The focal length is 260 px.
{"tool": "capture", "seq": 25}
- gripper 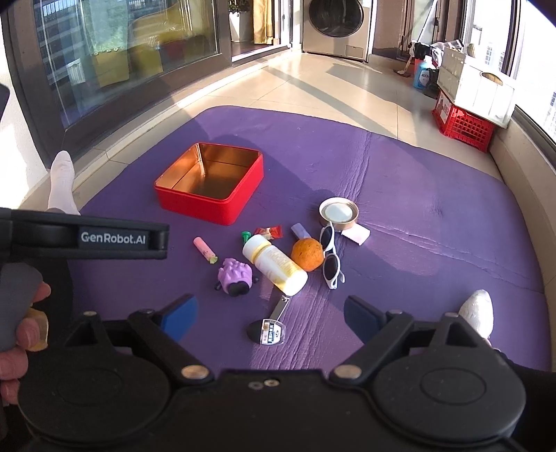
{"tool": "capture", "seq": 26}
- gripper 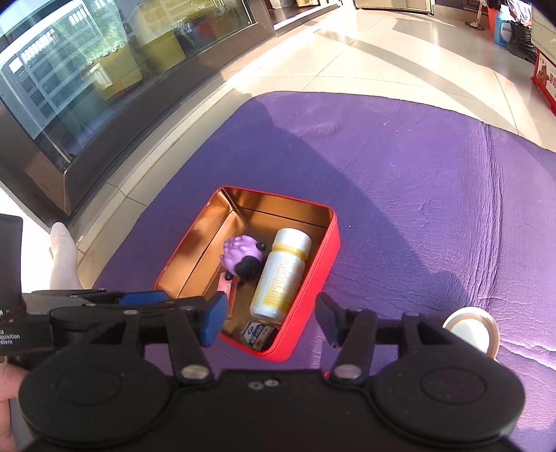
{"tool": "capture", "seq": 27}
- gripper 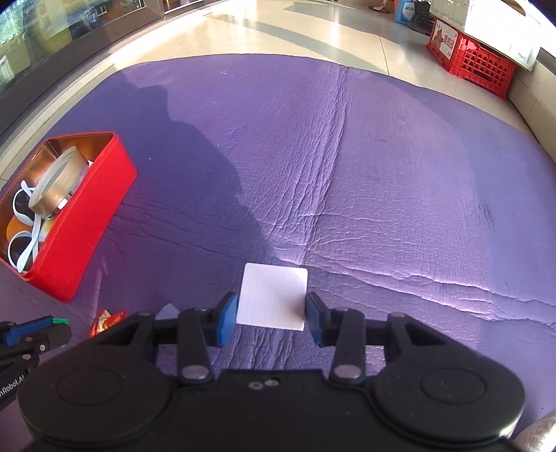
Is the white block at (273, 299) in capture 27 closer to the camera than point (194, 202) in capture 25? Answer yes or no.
Yes.
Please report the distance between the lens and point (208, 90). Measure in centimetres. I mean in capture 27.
37.6 centimetres.
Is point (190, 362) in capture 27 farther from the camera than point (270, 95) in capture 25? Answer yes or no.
No.
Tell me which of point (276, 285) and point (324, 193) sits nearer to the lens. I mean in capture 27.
Point (276, 285).
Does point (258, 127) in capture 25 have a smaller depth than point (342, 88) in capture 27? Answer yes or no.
No.
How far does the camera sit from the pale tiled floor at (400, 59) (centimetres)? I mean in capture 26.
64.3 centimetres.
